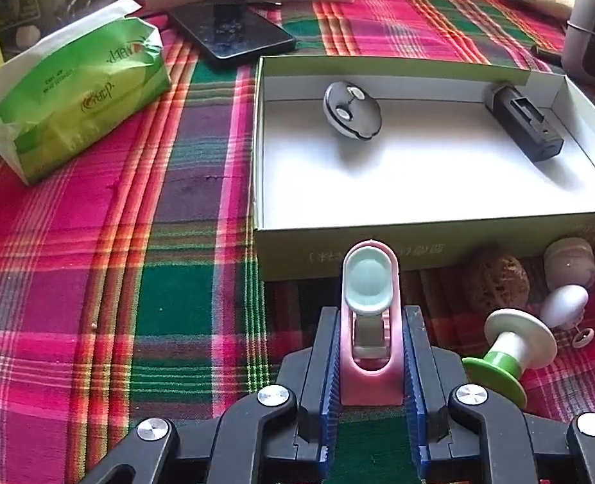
camera range to the open box at x=434, y=224 = 6 inches.
the pink clip at x=368, y=333 compared to the tablecloth at x=112, y=295, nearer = The pink clip.
point x=71, y=353 camera distance = 6 inches.
point x=409, y=314 or point x=494, y=156 farther away = Point x=494, y=156.
distance from camera to point x=469, y=145 = 9 inches.
further back: point x=160, y=127 or point x=564, y=6 = Point x=564, y=6.
